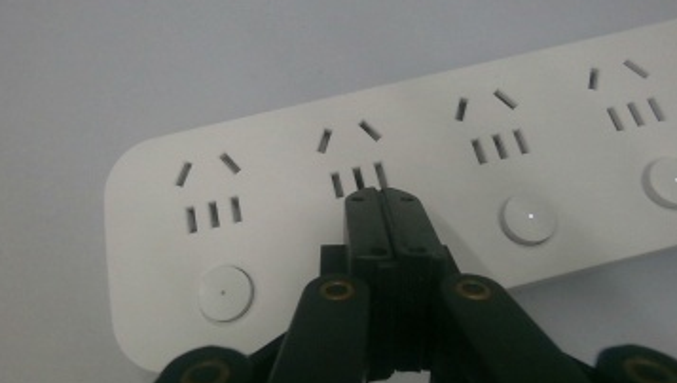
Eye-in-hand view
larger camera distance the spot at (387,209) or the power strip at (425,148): The power strip at (425,148).
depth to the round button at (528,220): 4.3 in.
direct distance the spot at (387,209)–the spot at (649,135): 3.4 in.
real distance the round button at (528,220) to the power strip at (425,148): 1.3 in.
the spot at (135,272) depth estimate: 4.3 in.
